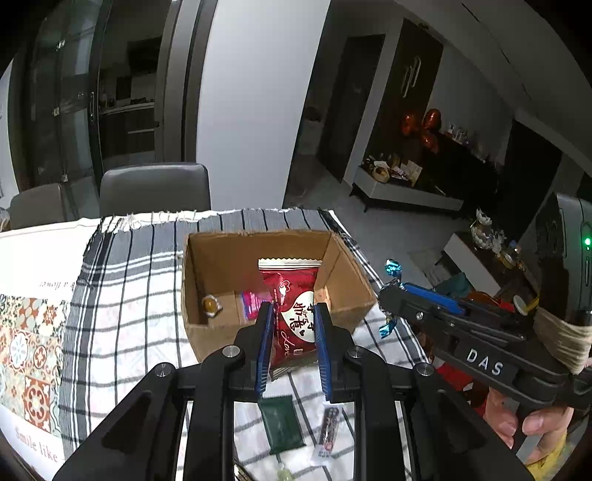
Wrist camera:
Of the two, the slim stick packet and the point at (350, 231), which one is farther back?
Between the point at (350, 231) and the slim stick packet, the one that lies farther from the camera is the point at (350, 231).

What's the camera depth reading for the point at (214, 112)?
The estimated depth of the point at (214, 112) from the camera is 101.5 cm.

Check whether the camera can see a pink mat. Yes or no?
No.

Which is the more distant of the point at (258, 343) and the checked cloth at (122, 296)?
Of the point at (258, 343) and the checked cloth at (122, 296), the camera is farther from the checked cloth at (122, 296).

